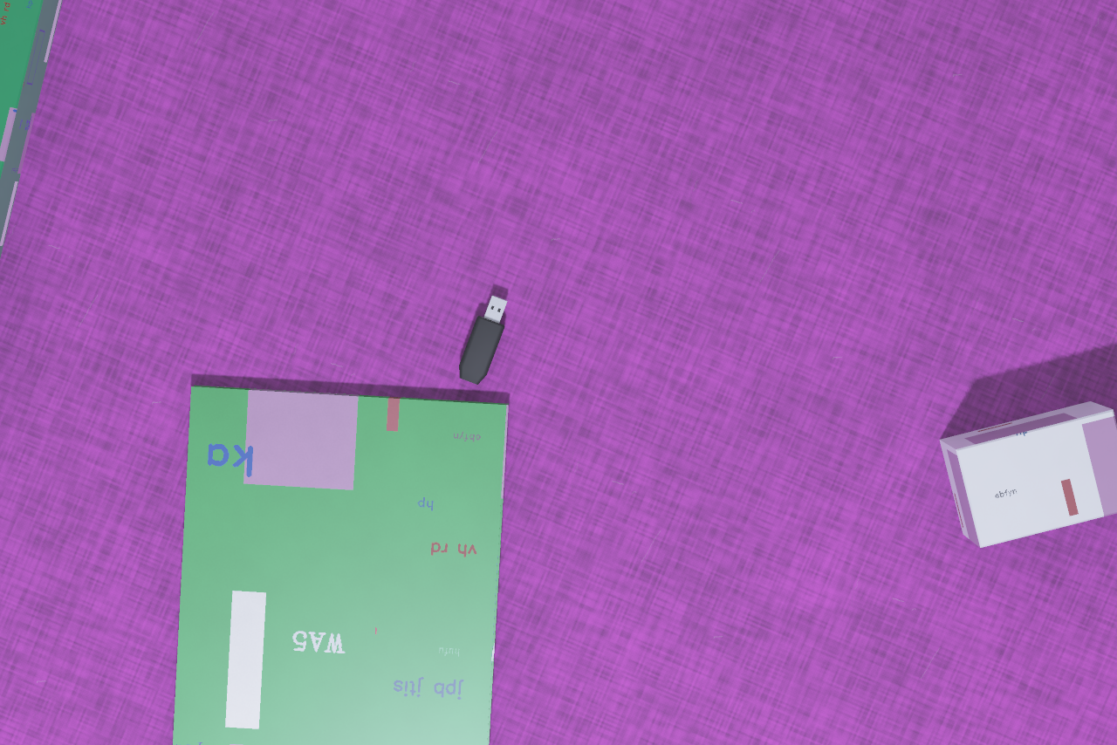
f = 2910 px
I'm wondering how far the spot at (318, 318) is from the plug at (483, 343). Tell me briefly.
Around 8 cm.

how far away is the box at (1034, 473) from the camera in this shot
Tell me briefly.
Roughly 138 cm from the viewpoint.

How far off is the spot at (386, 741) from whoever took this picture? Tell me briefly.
It's 144 cm away.

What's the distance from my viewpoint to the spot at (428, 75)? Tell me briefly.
The spot at (428, 75) sits about 143 cm away.

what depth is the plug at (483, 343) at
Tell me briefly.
It's roughly 143 cm from the lens.

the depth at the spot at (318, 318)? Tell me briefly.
Close to 144 cm.

